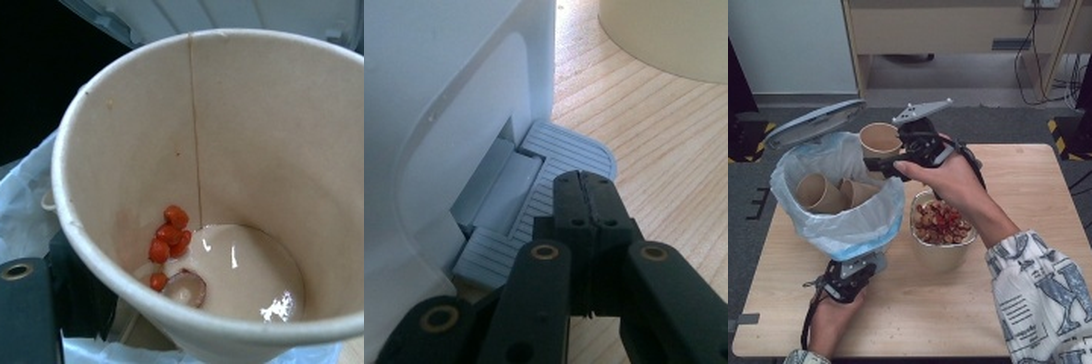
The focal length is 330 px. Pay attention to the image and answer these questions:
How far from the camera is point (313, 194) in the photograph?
126mm

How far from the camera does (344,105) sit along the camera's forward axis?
3.64 inches

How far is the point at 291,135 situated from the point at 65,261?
0.086 metres

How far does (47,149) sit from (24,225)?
0.054 meters

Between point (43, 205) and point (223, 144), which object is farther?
point (43, 205)

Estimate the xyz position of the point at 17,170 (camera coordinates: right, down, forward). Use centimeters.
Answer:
(-10.5, -0.7, 21.8)

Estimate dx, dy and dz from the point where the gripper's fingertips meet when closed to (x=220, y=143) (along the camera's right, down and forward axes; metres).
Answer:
(0.000, -0.024, 0.024)

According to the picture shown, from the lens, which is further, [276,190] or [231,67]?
[276,190]

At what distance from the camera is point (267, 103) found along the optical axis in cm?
11.4

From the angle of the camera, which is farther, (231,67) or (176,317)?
(231,67)

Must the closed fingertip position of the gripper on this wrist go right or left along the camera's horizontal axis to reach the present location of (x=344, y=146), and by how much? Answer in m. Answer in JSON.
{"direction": "right", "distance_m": 0.034}

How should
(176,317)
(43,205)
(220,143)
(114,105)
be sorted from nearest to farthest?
(176,317)
(114,105)
(220,143)
(43,205)

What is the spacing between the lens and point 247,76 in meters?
0.108

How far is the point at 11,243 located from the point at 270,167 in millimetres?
168

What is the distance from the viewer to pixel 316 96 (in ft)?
0.326

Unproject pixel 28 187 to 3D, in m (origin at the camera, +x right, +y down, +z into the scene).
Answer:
(-0.100, 0.004, 0.221)

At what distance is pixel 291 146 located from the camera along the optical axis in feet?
0.399

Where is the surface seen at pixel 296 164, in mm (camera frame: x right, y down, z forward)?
(45, -7, 126)

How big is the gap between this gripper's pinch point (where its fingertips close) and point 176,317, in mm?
65

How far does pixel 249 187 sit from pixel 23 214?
0.150 m

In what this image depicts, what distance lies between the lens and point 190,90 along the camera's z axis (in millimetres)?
110

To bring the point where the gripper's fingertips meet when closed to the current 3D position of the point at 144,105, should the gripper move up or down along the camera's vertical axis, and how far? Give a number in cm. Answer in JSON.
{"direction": "up", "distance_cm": 3.1}

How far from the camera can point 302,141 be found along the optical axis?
116 mm

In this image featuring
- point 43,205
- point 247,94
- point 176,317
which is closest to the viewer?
point 176,317

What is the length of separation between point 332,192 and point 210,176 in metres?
0.056

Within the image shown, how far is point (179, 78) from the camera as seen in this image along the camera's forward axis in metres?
0.104
